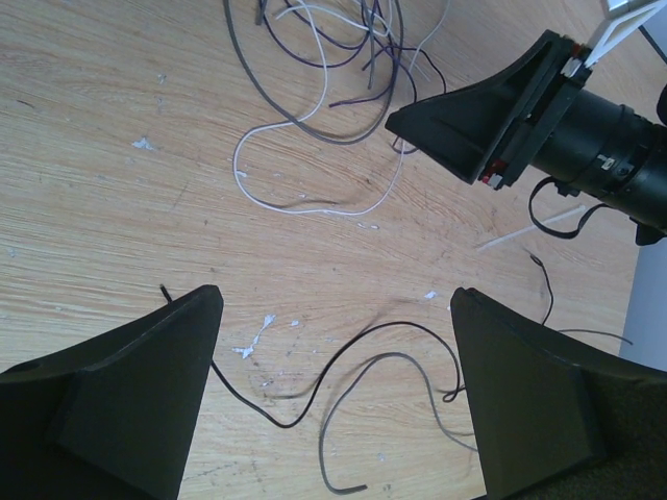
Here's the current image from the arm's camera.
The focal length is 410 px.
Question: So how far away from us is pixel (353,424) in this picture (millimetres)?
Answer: 380 mm

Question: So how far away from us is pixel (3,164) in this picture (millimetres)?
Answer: 215 mm

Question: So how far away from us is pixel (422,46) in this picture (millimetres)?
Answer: 375 mm

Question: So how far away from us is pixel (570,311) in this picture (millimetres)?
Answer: 600 mm

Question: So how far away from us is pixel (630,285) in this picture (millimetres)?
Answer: 717 mm

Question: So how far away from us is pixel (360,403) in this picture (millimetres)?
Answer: 381 mm

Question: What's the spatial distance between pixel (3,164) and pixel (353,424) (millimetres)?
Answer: 329 mm

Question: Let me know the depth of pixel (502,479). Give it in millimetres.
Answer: 102 mm

